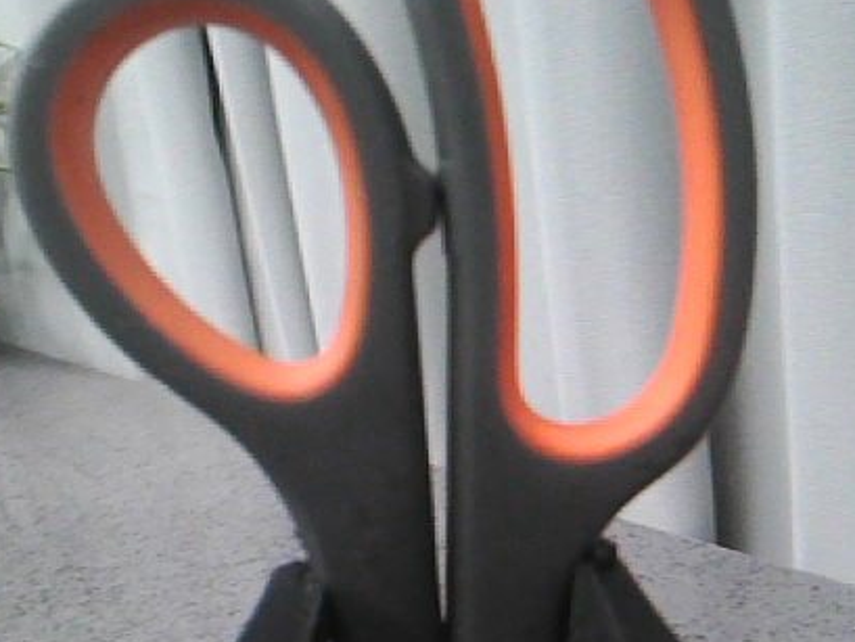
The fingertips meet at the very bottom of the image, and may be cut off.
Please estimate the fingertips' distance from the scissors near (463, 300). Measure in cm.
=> Right now, the scissors near (463, 300) are 4.2 centimetres from the gripper tips.
